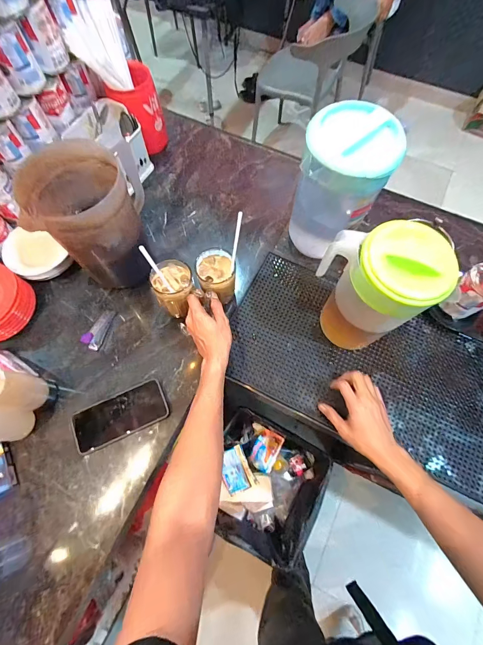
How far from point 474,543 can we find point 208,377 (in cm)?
41.1

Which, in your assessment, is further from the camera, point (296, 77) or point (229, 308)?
point (296, 77)

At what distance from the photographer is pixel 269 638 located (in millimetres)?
660

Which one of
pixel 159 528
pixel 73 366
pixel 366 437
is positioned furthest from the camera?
pixel 73 366

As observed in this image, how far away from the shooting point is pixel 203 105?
2.029 metres

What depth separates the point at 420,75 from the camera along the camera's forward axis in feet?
6.648

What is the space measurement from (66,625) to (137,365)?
410 mm

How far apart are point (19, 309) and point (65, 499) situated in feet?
1.234

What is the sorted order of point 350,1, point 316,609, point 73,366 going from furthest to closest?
1. point 350,1
2. point 316,609
3. point 73,366

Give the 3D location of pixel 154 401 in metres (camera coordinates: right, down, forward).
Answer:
(-0.164, 0.150, 0.564)

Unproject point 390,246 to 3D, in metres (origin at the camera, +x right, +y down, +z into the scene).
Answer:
(0.200, -0.102, 0.399)

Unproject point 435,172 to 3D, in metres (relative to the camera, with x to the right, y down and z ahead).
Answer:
(1.239, -0.956, 1.900)

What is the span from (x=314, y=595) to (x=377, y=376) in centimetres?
115.6

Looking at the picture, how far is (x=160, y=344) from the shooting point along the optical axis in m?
0.623

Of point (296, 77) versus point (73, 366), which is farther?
point (296, 77)

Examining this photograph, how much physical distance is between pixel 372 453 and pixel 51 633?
56.4 centimetres

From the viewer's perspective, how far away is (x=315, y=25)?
1.621m

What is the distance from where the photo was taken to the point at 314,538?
1.274 m

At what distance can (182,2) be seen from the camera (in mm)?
1274

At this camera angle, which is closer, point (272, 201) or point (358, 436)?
point (358, 436)

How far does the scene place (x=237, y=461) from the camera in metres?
0.872

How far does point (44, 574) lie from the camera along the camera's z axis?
1.579 feet

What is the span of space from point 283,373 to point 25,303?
54.5 cm
